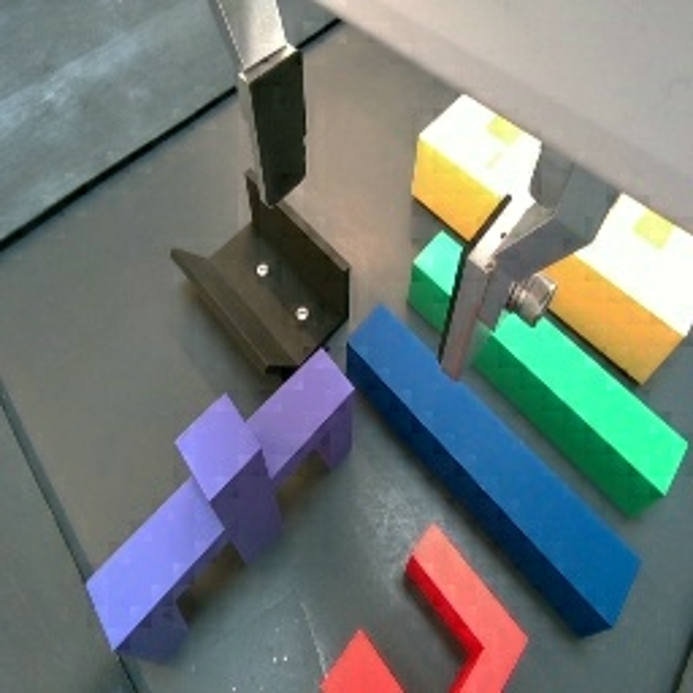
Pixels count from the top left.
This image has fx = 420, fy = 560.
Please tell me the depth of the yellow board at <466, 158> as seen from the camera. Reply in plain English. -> The distance from the camera to the yellow board at <466, 158> is 35.8 centimetres.
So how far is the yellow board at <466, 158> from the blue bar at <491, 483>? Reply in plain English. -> The yellow board at <466, 158> and the blue bar at <491, 483> sit about 21.0 centimetres from each other.
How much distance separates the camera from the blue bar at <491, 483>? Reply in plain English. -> The camera is separated from the blue bar at <491, 483> by 25.7 centimetres.
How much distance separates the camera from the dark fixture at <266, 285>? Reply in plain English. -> The camera is separated from the dark fixture at <266, 285> by 36.1 centimetres.
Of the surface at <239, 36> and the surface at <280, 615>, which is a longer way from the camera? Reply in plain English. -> Of the pair the surface at <239, 36> and the surface at <280, 615>, the one farther out is the surface at <280, 615>.
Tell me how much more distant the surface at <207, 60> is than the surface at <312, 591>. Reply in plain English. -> The front-to-back separation from the surface at <312, 591> back to the surface at <207, 60> is 23.3 centimetres.
